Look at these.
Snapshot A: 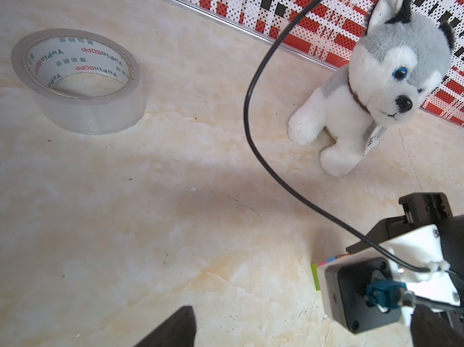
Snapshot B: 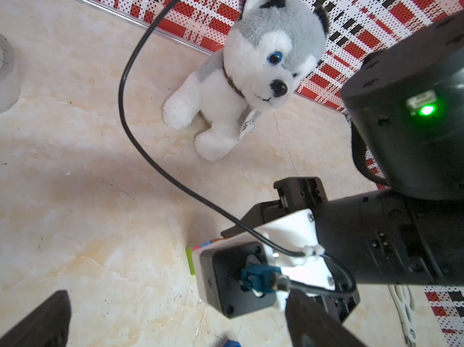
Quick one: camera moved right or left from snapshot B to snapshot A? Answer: left
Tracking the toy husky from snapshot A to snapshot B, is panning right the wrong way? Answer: yes
